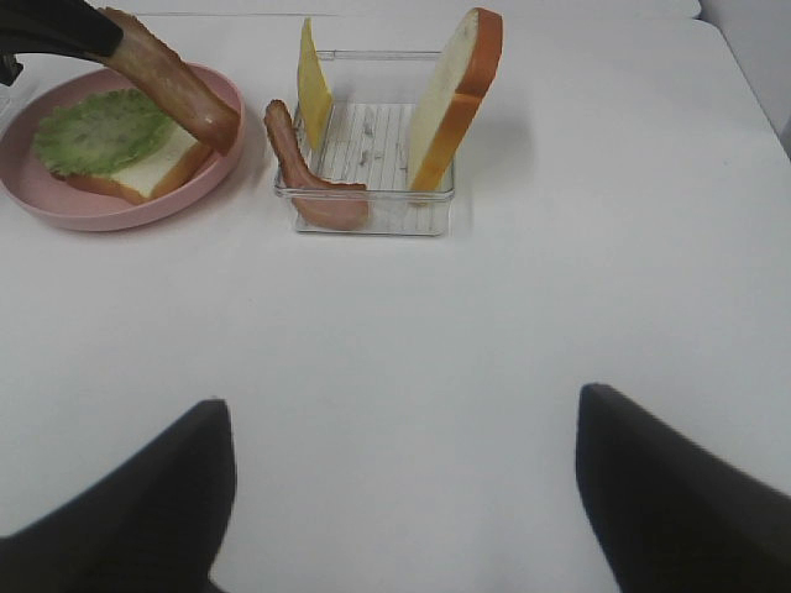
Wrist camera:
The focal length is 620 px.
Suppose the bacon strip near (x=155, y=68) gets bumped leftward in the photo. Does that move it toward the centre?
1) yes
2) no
2
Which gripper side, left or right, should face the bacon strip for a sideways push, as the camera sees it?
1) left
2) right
1
